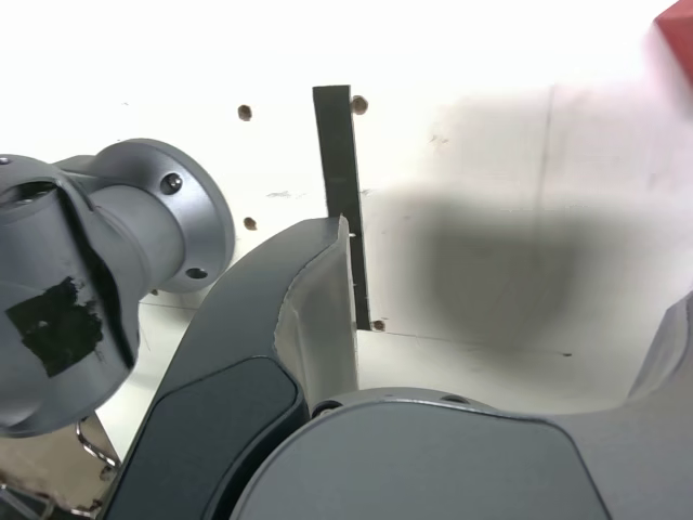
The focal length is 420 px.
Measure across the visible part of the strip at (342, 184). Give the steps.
Actual span ~ 14.8 cm
Endpoints: (330, 86), (361, 329)
Apparent span = sqrt((361 - 330)**2 + (329 - 86)**2) = 245 px
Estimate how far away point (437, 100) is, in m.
0.198
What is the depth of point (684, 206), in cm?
18.9
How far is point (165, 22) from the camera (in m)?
0.217
